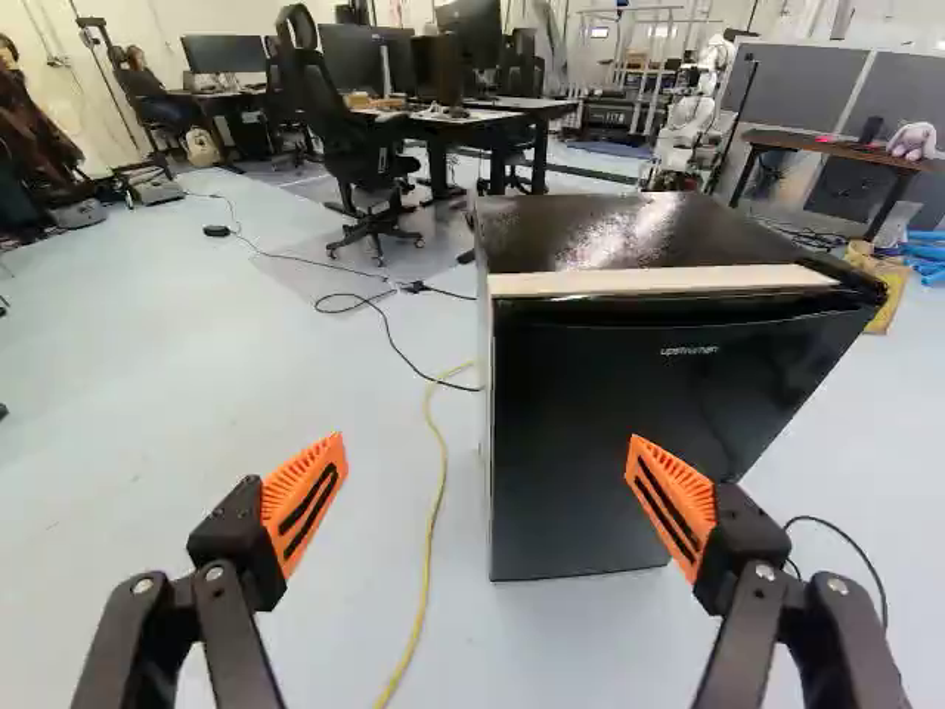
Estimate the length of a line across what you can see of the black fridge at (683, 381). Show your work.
True size ≈ 46.0 cm
Edges: (488, 390), (827, 375)
Apparent size = √((827 - 488)² + (390 - 375)²) = 339 px
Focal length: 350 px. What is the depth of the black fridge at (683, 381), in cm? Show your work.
Depth = focal length · true size / apparent size = 350 · 46.0 / 339 = 47.5 cm
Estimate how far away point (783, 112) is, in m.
2.423
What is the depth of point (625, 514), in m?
0.687
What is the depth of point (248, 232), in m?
2.779
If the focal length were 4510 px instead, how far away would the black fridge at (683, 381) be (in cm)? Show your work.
Depth = focal length · true size / apparent size = 4510 · 46.0 / 339 = 612.0 cm
